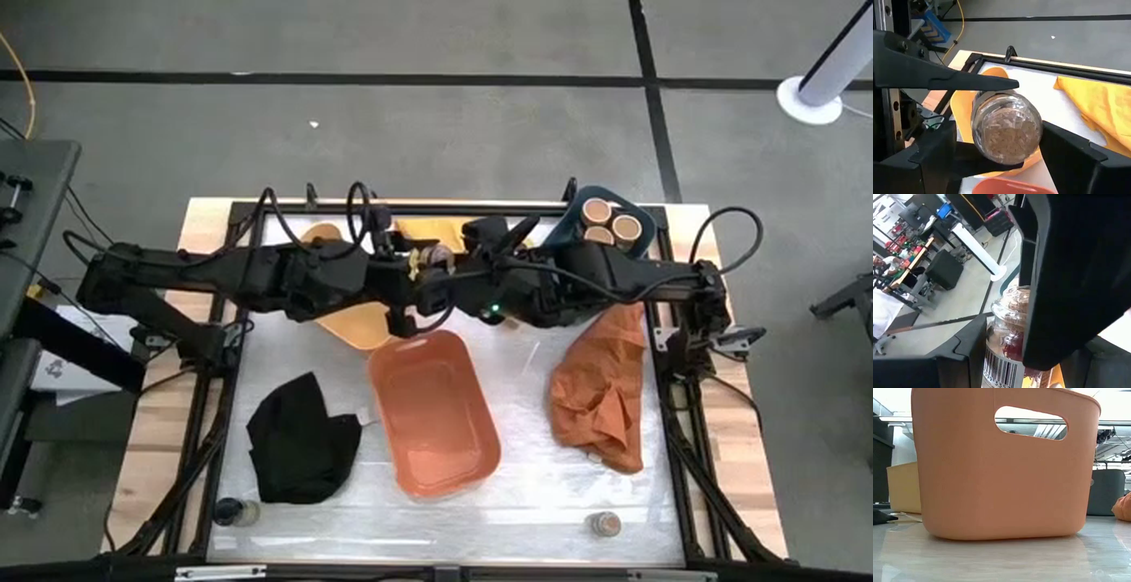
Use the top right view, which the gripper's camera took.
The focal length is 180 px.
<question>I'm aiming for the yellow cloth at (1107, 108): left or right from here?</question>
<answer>Looks like right.</answer>
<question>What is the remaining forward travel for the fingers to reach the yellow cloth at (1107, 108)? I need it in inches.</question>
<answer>Approx. 11 in.</answer>
